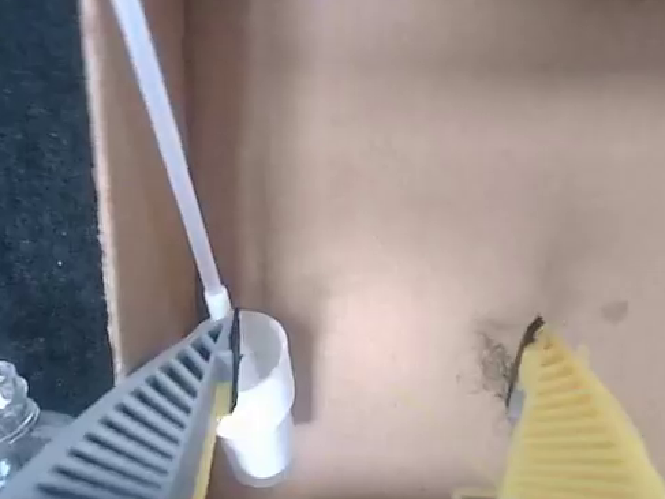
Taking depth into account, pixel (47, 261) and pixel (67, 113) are 36 millimeters apart.
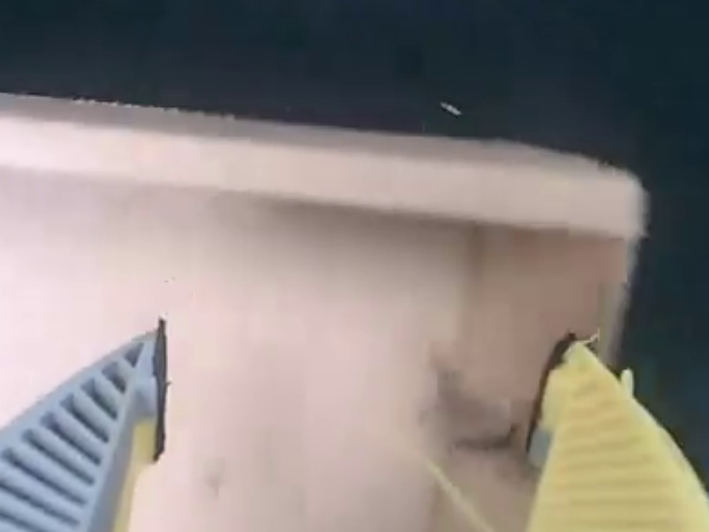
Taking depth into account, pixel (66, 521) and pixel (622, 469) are 65 millimeters apart.
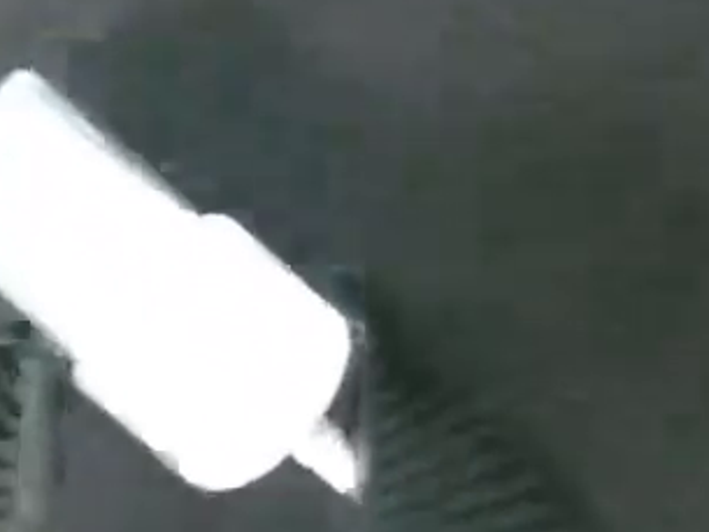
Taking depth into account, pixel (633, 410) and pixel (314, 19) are 72 millimeters apart.
